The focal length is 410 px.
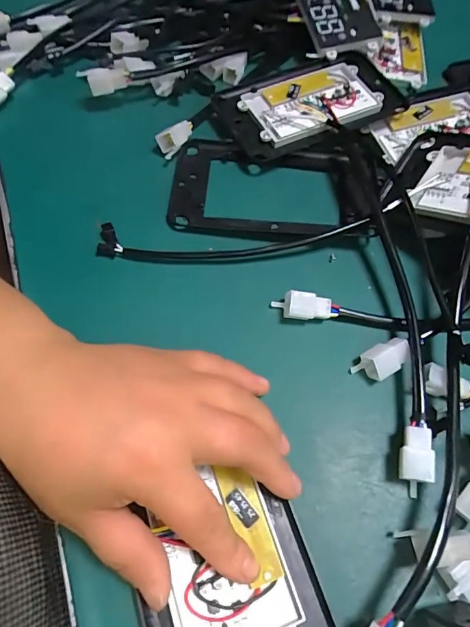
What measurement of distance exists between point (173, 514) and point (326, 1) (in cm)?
42.0

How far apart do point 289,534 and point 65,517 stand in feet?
0.377

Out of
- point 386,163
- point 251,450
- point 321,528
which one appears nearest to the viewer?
point 251,450

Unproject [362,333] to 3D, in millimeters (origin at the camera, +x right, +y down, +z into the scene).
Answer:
(86, 13, 277)

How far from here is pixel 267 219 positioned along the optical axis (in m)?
0.309

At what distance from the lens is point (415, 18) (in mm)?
402

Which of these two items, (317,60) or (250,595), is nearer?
(250,595)

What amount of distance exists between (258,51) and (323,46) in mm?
58

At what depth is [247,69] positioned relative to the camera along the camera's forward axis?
1.242 feet

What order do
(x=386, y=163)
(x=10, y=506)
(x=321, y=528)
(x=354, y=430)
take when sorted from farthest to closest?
(x=386, y=163) → (x=10, y=506) → (x=354, y=430) → (x=321, y=528)

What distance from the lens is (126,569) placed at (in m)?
0.190

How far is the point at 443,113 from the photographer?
0.360 meters

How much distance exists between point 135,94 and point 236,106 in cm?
8.8

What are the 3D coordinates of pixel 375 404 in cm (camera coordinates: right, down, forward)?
(8.9, 5.7, 25.9)

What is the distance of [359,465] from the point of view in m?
0.243

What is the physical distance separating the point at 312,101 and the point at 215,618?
0.365 metres

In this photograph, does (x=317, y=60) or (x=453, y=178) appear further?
(x=317, y=60)

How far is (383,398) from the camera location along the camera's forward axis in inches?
10.27

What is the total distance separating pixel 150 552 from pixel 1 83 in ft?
1.189

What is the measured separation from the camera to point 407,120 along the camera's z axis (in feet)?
1.173

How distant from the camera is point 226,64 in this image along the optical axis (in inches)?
14.29

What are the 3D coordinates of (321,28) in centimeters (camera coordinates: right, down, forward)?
(7.6, -25.1, 36.3)
